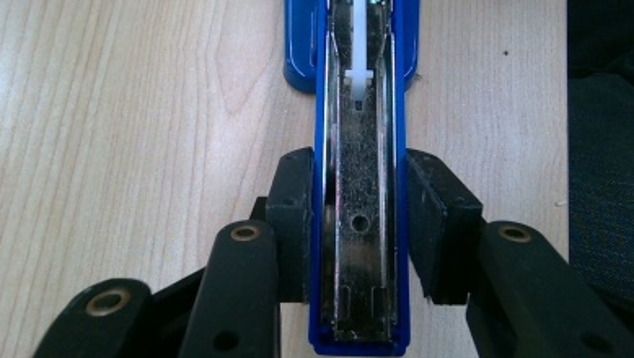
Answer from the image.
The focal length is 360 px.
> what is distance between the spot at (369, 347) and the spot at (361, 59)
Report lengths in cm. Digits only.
6.9
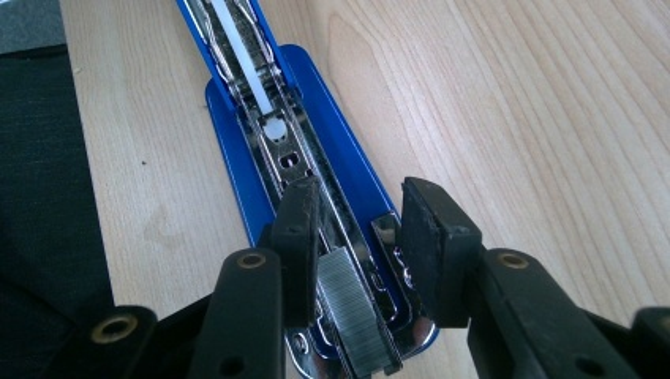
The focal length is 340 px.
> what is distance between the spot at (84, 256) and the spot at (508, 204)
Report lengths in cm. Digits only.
22.9
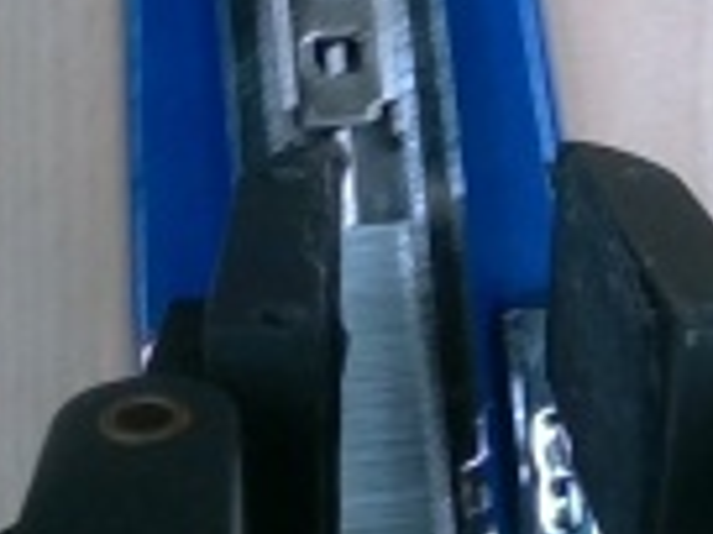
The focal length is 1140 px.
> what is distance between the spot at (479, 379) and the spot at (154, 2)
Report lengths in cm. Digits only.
6.1
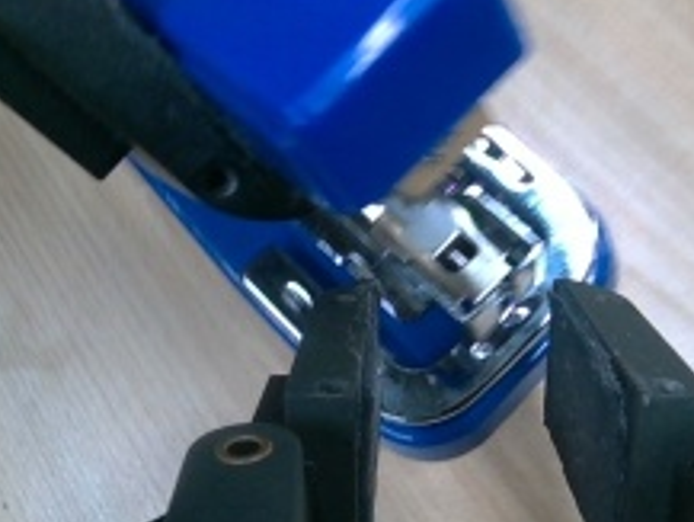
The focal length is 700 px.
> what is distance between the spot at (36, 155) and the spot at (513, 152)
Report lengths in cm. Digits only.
11.1
